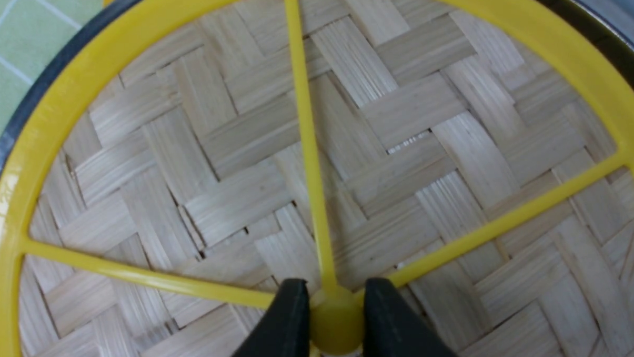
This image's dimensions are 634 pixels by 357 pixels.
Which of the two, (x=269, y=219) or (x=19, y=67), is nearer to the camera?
(x=269, y=219)

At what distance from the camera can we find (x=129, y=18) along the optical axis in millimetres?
144

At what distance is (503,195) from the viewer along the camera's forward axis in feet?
0.424

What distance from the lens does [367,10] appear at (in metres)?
0.143

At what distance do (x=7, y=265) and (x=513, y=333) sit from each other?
146mm

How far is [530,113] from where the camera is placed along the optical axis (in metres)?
0.134

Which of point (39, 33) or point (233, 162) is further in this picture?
point (39, 33)

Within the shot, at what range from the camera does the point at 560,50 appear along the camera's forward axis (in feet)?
0.458

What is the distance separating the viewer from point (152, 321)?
0.132m

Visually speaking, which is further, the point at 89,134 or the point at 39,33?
the point at 39,33

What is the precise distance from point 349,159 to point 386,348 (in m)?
0.056

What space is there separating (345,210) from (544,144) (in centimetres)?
5.9

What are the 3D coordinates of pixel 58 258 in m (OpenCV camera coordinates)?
(-0.075, 0.023, 0.140)

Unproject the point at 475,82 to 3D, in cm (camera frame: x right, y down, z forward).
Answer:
(4.5, -2.7, 13.7)

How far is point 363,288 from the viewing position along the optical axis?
0.411 ft

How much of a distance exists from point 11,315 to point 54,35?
18.7 centimetres

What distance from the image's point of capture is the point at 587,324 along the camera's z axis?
0.123 meters

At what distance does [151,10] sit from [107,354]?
9.9 cm

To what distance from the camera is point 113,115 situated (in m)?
0.146

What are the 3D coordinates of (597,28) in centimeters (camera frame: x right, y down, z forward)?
(8.6, -4.6, 14.8)

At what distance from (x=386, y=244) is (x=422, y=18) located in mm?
67
